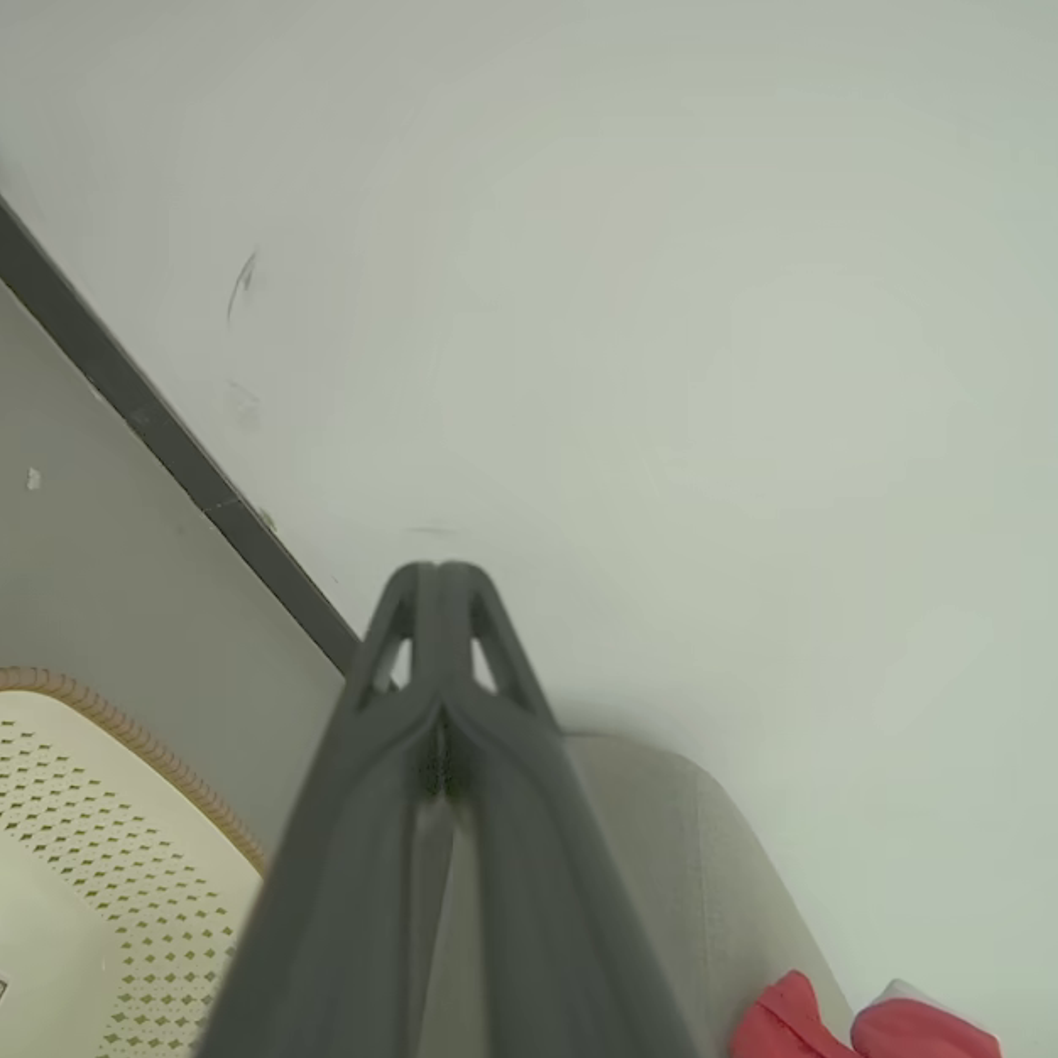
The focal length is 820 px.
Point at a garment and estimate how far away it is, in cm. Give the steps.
Pixel: (921, 1057)
Endpoints: (734, 1036), (991, 1036)
Size in the image = 991 - 734 = 257 px
Actual size ≈ 17.9 cm
Distance from the camera = focal length · actual size / size in the image = 820 · 17.9 / 257 = 57.1 cm
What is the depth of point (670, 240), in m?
0.54
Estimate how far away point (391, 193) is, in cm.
55.2
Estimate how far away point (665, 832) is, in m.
0.70
